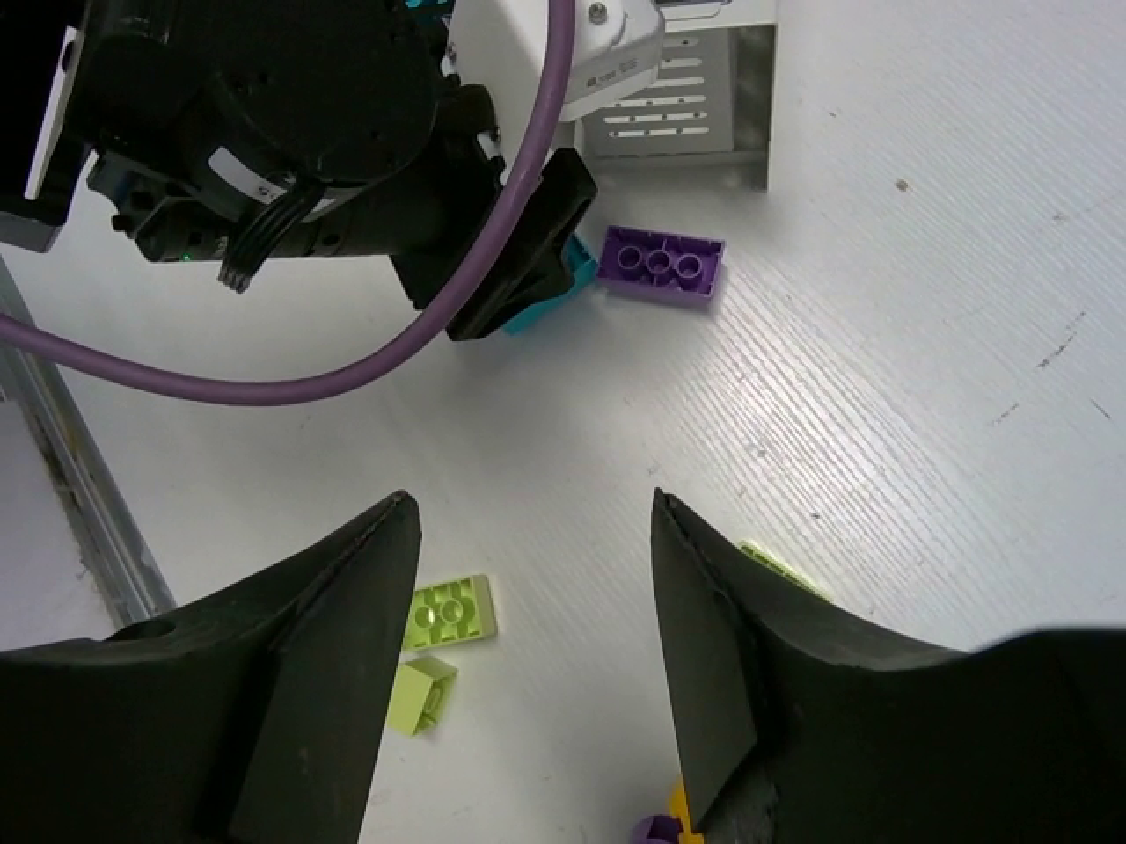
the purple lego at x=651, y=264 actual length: 6.3 cm
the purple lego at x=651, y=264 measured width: 3.5 cm
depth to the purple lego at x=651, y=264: 37.0 cm
